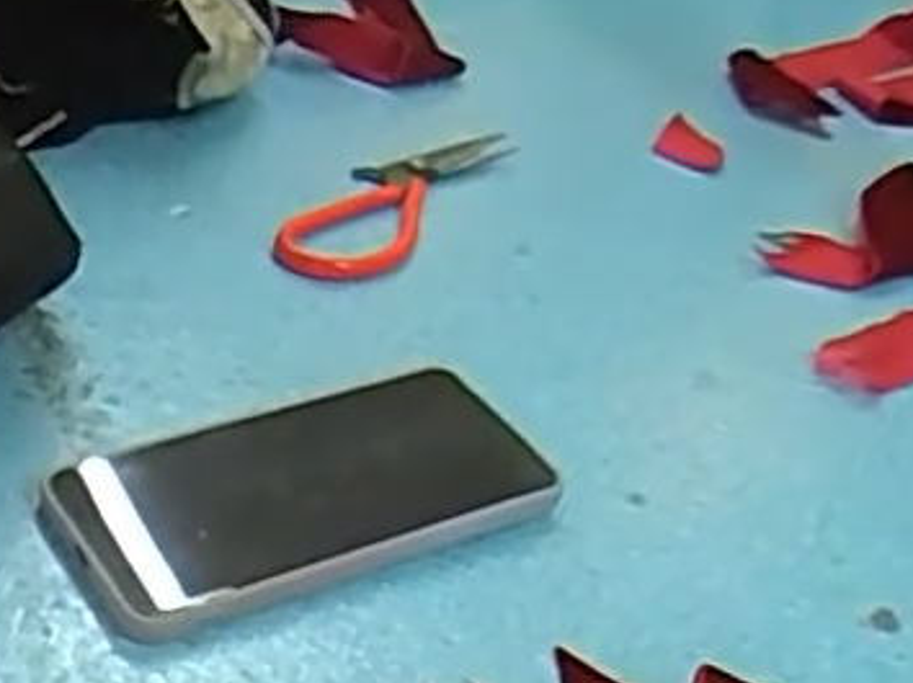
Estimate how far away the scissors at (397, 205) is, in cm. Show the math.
Edge pixels: (296, 276), (501, 132)
Physical size across the line of sight ≈ 11.1 cm
Size in the image = sqrt((501 - 296)^2 + (276 - 132)^2) = 251 px
Focal length ≈ 1520 px
Depth = focal length * physical size / size in the image = 1520 * 11.1 / 251 = 67.2 cm
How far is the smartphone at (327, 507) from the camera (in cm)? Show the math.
Edge pixels: (72, 576), (508, 422)
Physical size across the line of sight ≈ 15.5 cm
Size in the image = sqrt((508 - 72)^2 + (576 - 422)^2) = 462 px
Depth = focal length * physical size / size in the image = 1520 * 15.5 / 462 = 51.0 cm
